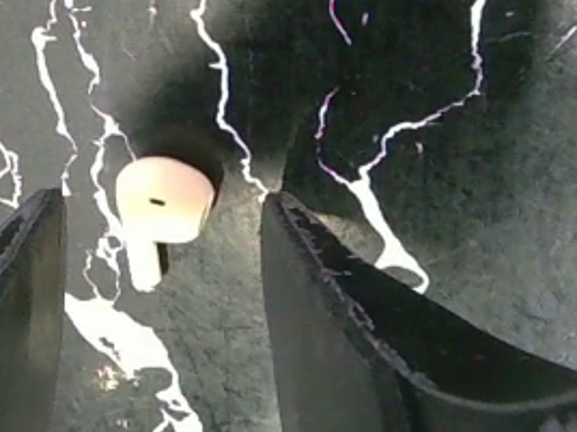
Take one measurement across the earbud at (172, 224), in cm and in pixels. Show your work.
True size ~ 1.5 cm
Opposite edges: (123, 224), (203, 224)
Size in the image = 203 - 123 = 80 px
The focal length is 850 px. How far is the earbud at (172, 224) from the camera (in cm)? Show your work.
Depth = focal length * true size / size in the image = 850 * 1.5 / 80 = 15.9 cm
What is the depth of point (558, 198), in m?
0.138
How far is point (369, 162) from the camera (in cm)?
14.7
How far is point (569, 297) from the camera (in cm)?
14.3
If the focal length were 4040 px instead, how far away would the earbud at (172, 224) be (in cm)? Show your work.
Depth = focal length * true size / size in the image = 4040 * 1.5 / 80 = 75.8 cm
